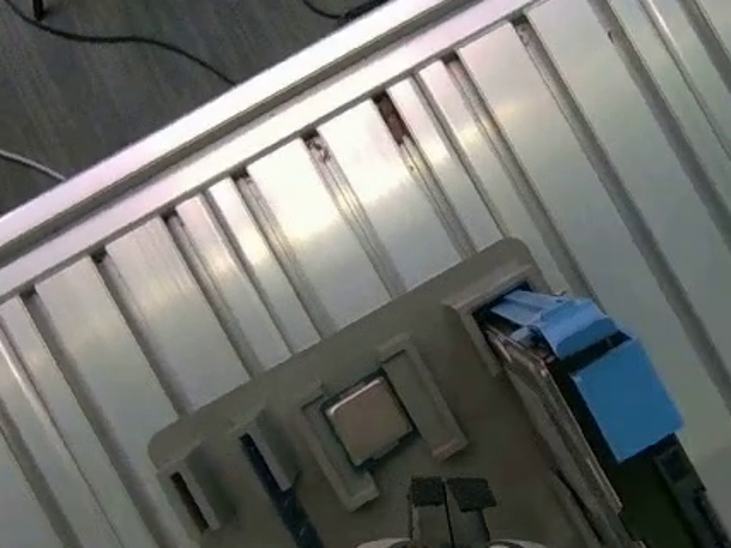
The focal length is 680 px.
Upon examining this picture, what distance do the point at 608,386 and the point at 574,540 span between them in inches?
7.28

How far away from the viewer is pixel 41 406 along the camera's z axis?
34.5cm

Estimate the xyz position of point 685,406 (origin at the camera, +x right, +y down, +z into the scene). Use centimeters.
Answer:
(15.9, 6.6, 33.1)

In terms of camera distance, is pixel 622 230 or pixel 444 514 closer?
pixel 444 514

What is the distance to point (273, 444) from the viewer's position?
316 mm

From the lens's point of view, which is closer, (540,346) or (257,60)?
(540,346)

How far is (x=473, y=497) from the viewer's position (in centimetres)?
14.8

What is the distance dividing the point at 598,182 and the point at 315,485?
0.664 ft

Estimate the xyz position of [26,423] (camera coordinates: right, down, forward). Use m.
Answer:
(-0.167, 0.074, 0.345)

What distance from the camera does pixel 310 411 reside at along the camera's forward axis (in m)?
0.32

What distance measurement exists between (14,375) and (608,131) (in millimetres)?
320

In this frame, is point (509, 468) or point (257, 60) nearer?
point (509, 468)

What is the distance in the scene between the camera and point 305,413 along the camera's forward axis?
12.68 inches

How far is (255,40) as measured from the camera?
1187 millimetres

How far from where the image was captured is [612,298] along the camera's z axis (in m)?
0.33

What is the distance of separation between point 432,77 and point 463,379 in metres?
0.15

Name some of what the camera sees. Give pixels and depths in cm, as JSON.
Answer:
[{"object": "disk", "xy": [603, 377], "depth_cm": 17.4}, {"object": "grey holder", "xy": [226, 435], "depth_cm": 31.7}, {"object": "processor chip", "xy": [367, 420], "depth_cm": 32.0}]

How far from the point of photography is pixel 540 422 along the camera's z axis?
0.27 metres
